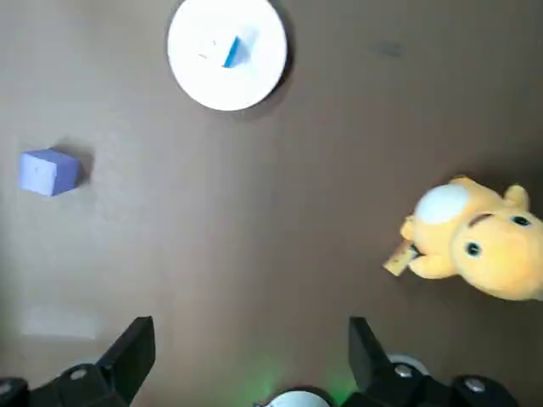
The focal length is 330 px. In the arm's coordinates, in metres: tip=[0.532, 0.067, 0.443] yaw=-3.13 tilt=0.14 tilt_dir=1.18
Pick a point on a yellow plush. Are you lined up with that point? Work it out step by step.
Yellow plush: pixel (473, 233)
Going straight down, the gripper lands at: (281, 175)
Gap right in the image: about 0.241 m
Gap up in the image: about -0.044 m
Image right, in the arm's axes = (cos(yaw), sin(yaw)) = (cos(-3.13), sin(-3.13)) = (-1.000, -0.012)
Image up, in the arm's axes = (-sin(yaw), cos(yaw)) = (0.012, -1.000)
Move = gap right * image right + gap up * image up = 0.241 * (-1.000, -0.012) + (-0.044) * (0.012, -1.000) = (-0.242, 0.041) m
New position = tip + move = (0.532, 0.067) + (-0.242, 0.041) = (0.290, 0.108) m
Length of the move = sqrt((-0.242)^2 + 0.041^2) = 0.245 m
Lined up (within 0.02 m)? 0.245 >= 0.02, so no
